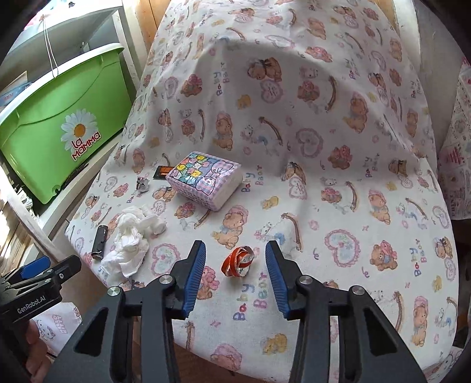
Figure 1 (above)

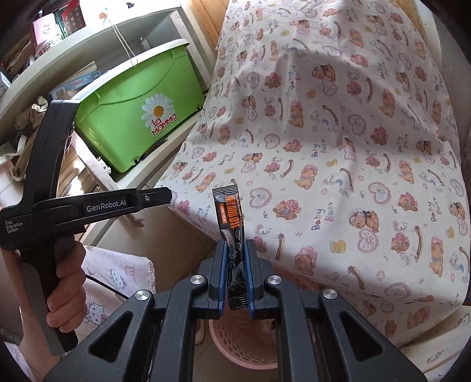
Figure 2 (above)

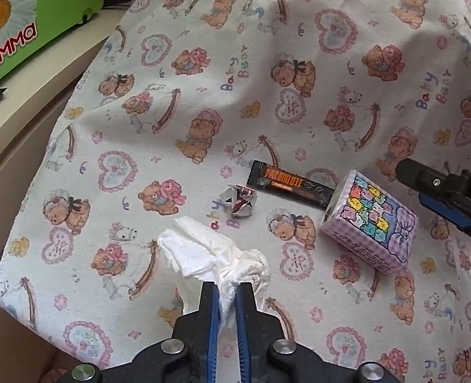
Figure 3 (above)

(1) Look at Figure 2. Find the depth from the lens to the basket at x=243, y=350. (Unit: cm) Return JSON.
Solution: {"result_cm": 31.6}
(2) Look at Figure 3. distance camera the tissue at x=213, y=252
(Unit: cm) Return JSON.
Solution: {"result_cm": 13.2}
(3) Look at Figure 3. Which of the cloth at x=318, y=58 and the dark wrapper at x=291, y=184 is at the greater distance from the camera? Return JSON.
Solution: {"result": "dark wrapper"}
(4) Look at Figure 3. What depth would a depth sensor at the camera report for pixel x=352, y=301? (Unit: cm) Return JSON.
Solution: {"result_cm": 18.3}
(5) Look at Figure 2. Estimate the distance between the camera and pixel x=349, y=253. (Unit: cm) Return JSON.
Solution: {"result_cm": 14.8}
